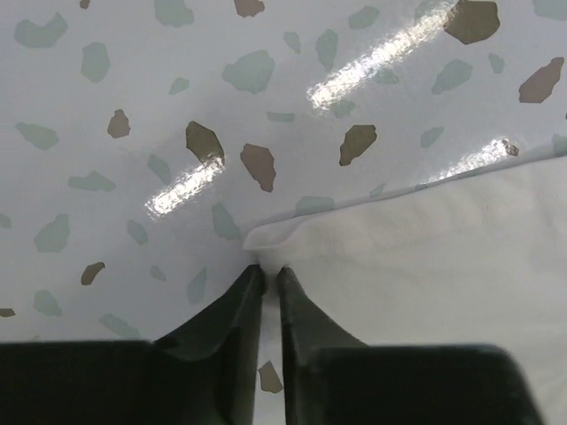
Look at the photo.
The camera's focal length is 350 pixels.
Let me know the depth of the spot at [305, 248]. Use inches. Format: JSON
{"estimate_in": 5.8}
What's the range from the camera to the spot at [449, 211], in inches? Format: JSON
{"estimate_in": 5.7}
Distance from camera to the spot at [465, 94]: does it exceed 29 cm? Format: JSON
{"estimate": false}
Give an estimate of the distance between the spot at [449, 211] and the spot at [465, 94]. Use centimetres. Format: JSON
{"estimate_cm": 4.7}
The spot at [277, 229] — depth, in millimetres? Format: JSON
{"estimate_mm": 145}
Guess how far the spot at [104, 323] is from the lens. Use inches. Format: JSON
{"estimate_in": 6.1}
